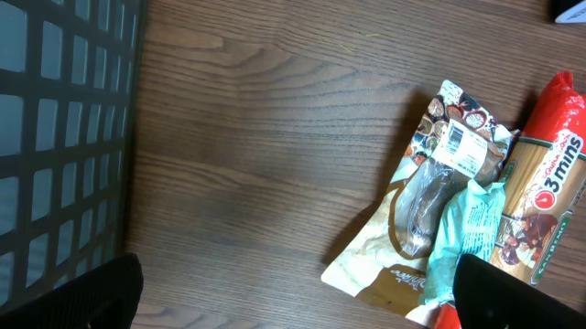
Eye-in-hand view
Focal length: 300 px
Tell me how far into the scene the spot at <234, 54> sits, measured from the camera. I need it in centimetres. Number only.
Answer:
28.7
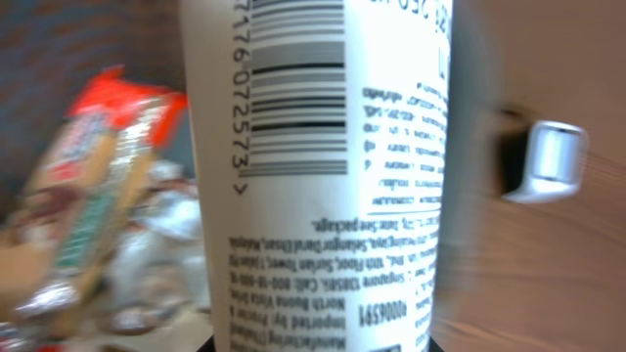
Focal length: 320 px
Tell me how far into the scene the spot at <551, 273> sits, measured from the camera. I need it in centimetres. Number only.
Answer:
55.1
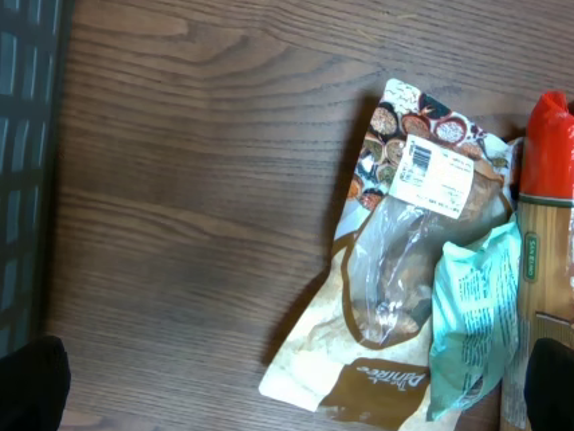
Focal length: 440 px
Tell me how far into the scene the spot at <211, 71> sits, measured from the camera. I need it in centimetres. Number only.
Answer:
28.7
